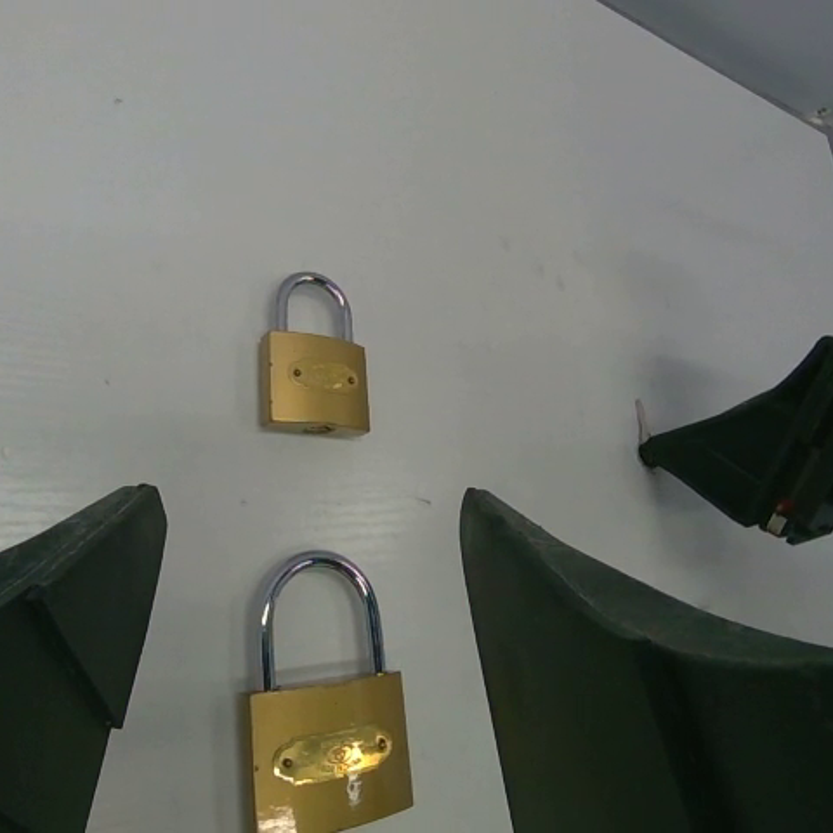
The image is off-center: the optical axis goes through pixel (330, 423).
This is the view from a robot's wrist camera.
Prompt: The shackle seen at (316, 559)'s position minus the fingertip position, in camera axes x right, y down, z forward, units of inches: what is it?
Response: [0.0, 1.5, 4.9]

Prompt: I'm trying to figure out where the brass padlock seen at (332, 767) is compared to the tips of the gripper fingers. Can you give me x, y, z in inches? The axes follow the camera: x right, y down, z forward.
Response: [0.2, 4.3, 3.8]

